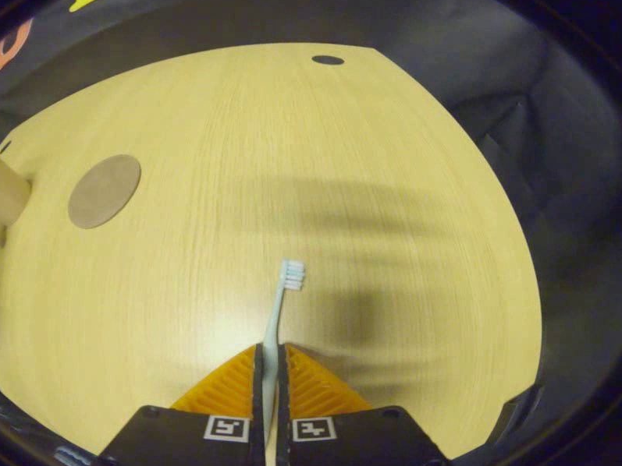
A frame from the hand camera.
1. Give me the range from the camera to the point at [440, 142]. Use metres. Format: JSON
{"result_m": 0.260}
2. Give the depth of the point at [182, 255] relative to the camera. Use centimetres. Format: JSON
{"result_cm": 17.2}
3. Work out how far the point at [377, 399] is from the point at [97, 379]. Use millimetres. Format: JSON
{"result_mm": 223}
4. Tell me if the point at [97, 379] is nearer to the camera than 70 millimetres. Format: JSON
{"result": false}
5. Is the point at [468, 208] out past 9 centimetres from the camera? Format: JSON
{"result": true}
